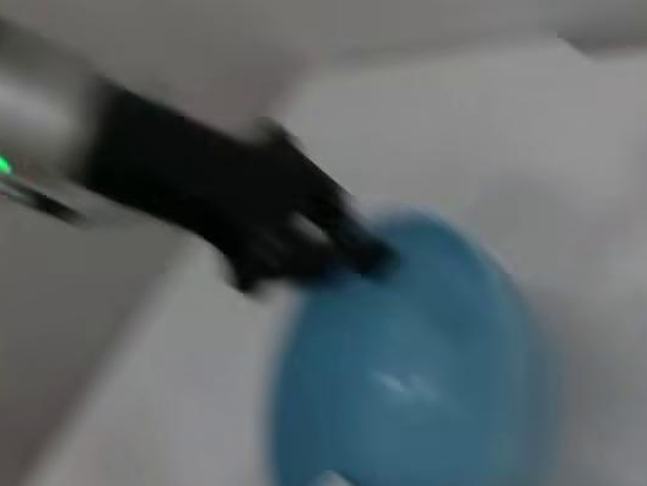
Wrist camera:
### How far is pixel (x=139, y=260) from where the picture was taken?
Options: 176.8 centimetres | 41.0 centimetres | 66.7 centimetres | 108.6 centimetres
108.6 centimetres

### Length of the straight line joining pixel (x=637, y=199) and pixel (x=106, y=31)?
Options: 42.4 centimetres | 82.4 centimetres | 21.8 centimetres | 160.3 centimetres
82.4 centimetres

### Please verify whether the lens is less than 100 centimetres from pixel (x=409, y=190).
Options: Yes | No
Yes

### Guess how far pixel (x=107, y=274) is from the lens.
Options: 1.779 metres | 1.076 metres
1.076 metres

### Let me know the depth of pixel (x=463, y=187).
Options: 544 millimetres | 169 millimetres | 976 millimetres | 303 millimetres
544 millimetres

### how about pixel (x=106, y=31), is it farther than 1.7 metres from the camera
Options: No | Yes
No

